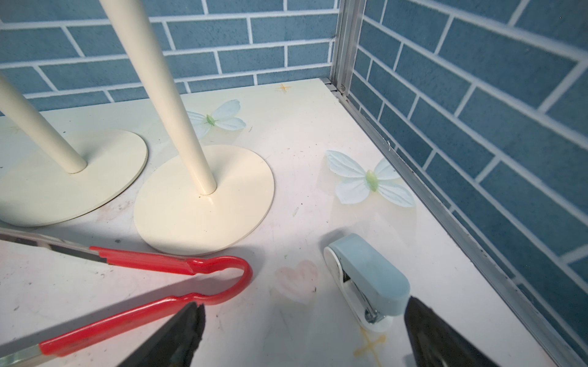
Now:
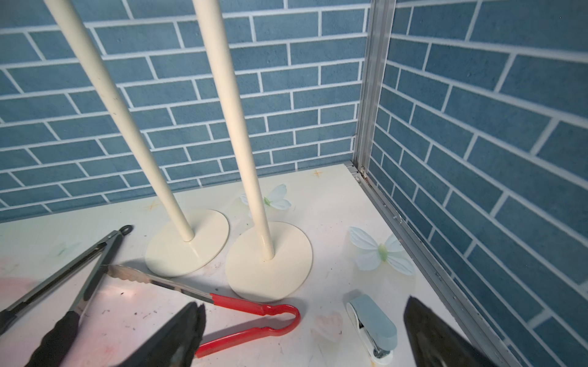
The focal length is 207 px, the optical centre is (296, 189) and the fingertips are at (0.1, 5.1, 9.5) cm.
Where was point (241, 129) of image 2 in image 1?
out of view
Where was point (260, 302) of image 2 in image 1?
[188, 256]
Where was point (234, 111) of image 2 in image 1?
out of view
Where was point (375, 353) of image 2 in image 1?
[366, 315]
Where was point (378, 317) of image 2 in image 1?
[375, 264]
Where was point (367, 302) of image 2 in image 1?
[356, 244]
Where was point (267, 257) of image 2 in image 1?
[203, 191]
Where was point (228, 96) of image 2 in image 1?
out of view
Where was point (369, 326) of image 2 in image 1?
[362, 279]
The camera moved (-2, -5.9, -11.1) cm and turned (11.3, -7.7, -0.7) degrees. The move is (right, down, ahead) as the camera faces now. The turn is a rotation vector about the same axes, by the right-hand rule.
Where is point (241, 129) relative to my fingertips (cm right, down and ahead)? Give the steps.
In image 1: out of view, so can't triangulate
Estimated depth ≈ 20.4 cm
Right of the camera ≈ -5.5 cm
Down from the camera ≈ -5.6 cm
Offset = (right, down, depth) − fingertips = (-5.5, -5.6, 20.4) − (0.1, 5.1, 9.5) = (-5.6, -10.7, 10.9) cm
Between the fingers? no
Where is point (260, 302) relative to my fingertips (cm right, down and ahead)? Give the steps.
In image 1: (188, 256)
Lens distortion: small
Corrected for the turn = (188, 256) rotated by (-11.3, 7.7, 0.7) degrees = (213, 298)
Parallax in x = 213 − 260 = -47 px
Pixels from centre = 213 − 296 = -83 px
Depth = (focal length × move right − pixels from centre × move ahead) ÷ parallax = (207 × (-2) − (-83) × (-11.1)) ÷ (-47) = (-414 − 921.3) ÷ (-47) = -1335.3 ÷ (-47) = 28.4 cm
Right of the camera ≈ -5.1 cm
Down from the camera ≈ 14.4 cm
Offset = (right, down, depth) − fingertips = (-5.1, 14.4, 28.4) − (0.1, 5.1, 9.5) = (-5.2, 9.3, 18.9) cm
Between the fingers? no
